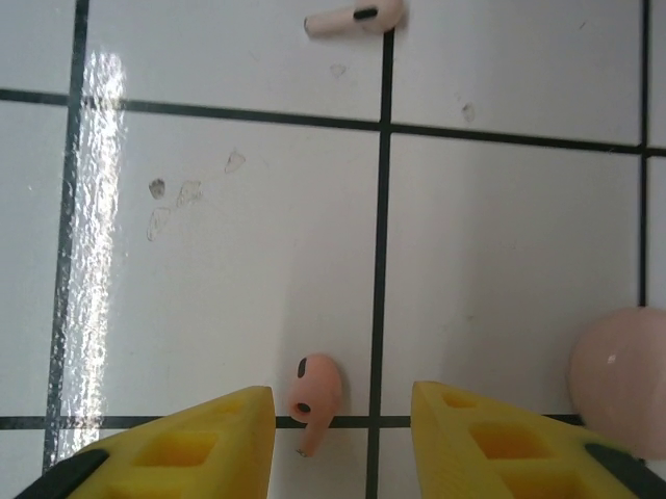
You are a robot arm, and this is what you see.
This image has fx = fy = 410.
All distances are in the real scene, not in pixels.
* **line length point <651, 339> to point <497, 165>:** 7 centimetres
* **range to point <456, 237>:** 14 centimetres
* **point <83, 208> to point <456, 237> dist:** 12 centimetres
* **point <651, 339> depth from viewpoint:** 13 centimetres
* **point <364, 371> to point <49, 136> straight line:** 13 centimetres
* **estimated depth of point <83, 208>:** 13 centimetres
